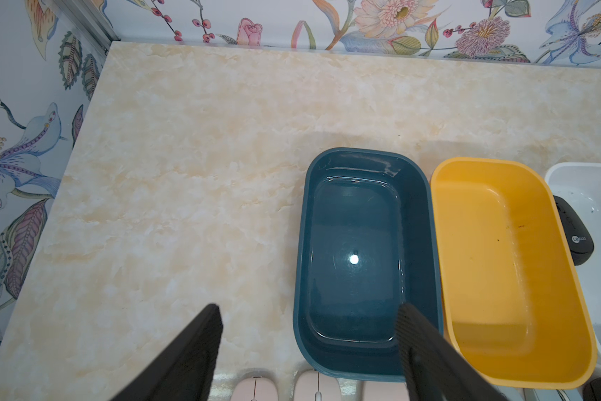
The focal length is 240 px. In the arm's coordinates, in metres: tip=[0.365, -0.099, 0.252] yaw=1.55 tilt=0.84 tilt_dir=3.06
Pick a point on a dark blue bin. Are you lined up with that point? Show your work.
Dark blue bin: pixel (356, 234)
Where the gripper would land if lowered straight down: (300, 296)
Error right in the image ~ 0.081 m
Error up in the image ~ 0.075 m
Image right, in the arm's axes = (cos(yaw), sin(yaw)) = (cos(1.55), sin(1.55)) = (0.021, 1.000)
Image up, in the arm's axes = (-sin(yaw), cos(yaw)) = (-1.000, 0.021)
Move = error right * image right + error up * image up = 0.081 * (0.021, 1.000) + 0.075 * (-1.000, 0.021) = (-0.073, 0.083) m
Target = tip + move = (0.365, -0.099) + (-0.073, 0.083) = (0.292, -0.016) m
Distance to move = sqrt((-0.073)**2 + 0.083**2) = 0.111 m
Lined up (within 0.02 m)? 0.111 >= 0.02, so no
